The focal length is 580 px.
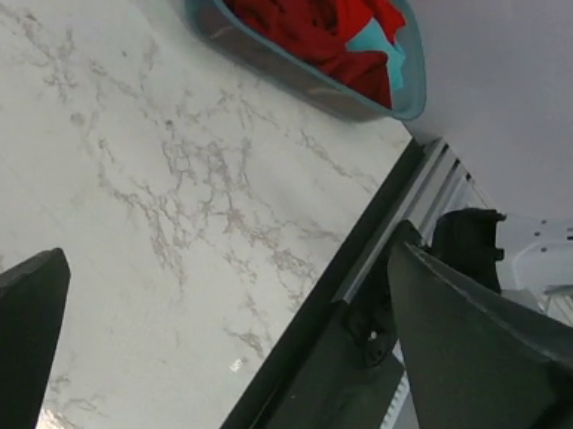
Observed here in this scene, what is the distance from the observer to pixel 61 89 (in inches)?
19.52

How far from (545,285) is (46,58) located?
1.691 feet

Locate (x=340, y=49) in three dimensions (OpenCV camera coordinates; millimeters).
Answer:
(60, -185, 653)

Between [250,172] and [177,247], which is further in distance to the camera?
[250,172]

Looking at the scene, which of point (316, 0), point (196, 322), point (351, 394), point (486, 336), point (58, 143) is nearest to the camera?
point (486, 336)

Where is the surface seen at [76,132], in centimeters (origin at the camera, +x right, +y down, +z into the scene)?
(-18.5, -7.2, 49.4)

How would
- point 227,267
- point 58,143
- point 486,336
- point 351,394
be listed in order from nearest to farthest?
point 486,336, point 58,143, point 227,267, point 351,394

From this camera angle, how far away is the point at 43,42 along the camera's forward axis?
49.9 cm

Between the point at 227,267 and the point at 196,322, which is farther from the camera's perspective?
the point at 227,267

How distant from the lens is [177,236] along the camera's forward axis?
20.93 inches

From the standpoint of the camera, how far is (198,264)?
0.538 meters

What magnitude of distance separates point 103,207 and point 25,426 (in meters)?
0.388

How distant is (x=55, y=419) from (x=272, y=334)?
0.733 feet

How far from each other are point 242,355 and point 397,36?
487 millimetres

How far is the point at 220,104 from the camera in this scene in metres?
0.622

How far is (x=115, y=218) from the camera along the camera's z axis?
493mm

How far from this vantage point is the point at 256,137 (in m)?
0.644

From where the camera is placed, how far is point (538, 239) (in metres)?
0.576

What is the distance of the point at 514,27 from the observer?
0.776 m

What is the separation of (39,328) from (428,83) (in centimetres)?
82.4

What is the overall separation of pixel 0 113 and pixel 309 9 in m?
0.355

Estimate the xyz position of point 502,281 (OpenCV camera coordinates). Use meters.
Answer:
(0.209, 0.065, 0.592)

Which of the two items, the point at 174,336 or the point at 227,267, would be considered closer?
the point at 174,336
